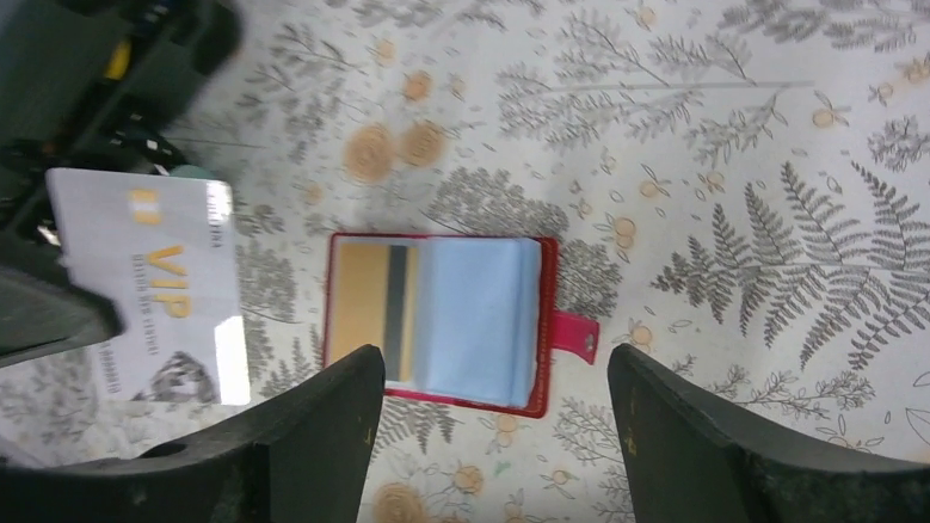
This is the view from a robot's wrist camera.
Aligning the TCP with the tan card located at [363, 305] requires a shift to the left.
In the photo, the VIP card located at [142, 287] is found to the left of the gripper.
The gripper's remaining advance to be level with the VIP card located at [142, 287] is 3.1 centimeters.
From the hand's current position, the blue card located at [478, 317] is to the left.
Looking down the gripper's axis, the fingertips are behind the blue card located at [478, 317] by 10.3 centimeters.
